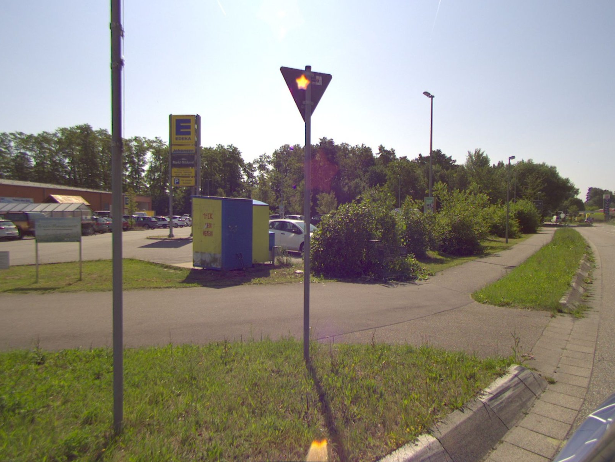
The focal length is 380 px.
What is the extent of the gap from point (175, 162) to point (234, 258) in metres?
16.4

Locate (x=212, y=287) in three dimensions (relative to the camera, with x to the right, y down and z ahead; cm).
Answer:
(-227, 128, 901)

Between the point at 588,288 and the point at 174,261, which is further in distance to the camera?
the point at 174,261

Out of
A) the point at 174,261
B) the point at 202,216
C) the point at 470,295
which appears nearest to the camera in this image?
the point at 470,295

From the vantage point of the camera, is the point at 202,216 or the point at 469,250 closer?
the point at 202,216

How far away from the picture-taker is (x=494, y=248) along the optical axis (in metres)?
22.7

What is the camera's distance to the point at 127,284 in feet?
29.6

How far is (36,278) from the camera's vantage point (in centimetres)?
962

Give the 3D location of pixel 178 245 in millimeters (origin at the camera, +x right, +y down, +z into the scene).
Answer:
(-6696, 731, 19627)

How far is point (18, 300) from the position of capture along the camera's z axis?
7139 mm

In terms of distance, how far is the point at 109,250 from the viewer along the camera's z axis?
17.1m

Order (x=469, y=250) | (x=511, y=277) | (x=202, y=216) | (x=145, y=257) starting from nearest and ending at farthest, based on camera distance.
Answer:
(x=511, y=277)
(x=202, y=216)
(x=145, y=257)
(x=469, y=250)

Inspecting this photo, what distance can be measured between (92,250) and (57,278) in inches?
314

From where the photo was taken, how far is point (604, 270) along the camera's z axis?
11787 mm

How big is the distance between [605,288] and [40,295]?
1212 centimetres

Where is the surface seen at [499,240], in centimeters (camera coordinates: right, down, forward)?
(1510, 70, 3056)

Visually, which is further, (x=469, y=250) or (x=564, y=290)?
(x=469, y=250)

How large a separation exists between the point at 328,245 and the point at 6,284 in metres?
8.44

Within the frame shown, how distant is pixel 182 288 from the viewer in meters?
8.82

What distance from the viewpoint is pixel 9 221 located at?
25165mm

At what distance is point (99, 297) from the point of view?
7.49 metres

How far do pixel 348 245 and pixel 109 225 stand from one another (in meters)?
32.5

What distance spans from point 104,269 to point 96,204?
210 ft
